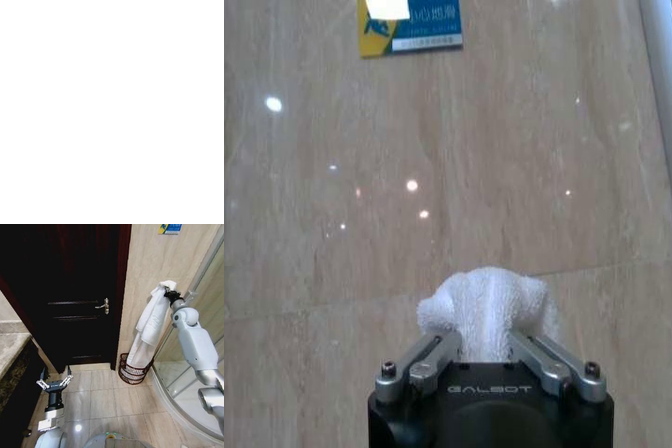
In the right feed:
### What's farther from the viewpoint: the spot at pixel [580, 27] or the towel at [484, 304]?
the spot at pixel [580, 27]

### Tell me the distance from the camera to the spot at pixel [382, 345]. Use centimeters. A rough figure will do.
around 31 cm

### the depth at the spot at pixel [460, 227]? Use centimeters. A rough figure will do.
around 32 cm

### Quick check: how far is the towel at [484, 304] from the spot at pixel [233, 126]? Use centimeters. A rough figure will do.
around 33 cm

### Tell me if the spot at pixel [233, 126] is beyond 14 cm from the camera.
yes

### What's the depth to the spot at pixel [305, 249]? Use centimeters. A rough figure will do.
around 32 cm

